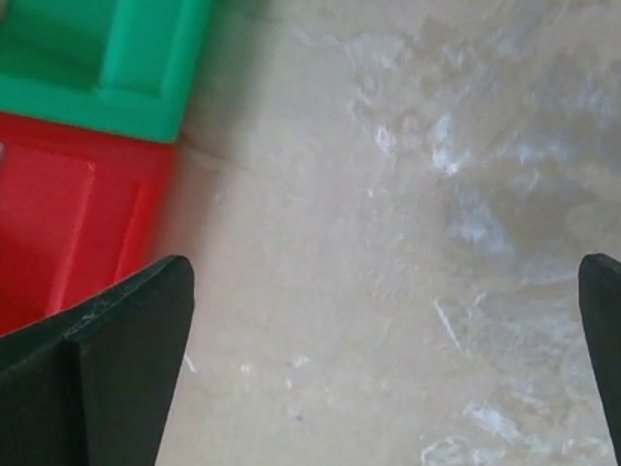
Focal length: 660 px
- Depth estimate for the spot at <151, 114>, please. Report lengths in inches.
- It's about 9.2 inches away.
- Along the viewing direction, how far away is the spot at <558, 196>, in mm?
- Approximately 218 millimetres.
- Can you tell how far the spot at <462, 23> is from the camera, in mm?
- 221 millimetres from the camera.
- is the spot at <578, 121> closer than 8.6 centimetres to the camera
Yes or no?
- no
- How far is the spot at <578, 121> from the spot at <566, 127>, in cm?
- 0.4 centimetres
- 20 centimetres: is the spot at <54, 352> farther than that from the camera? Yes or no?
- no
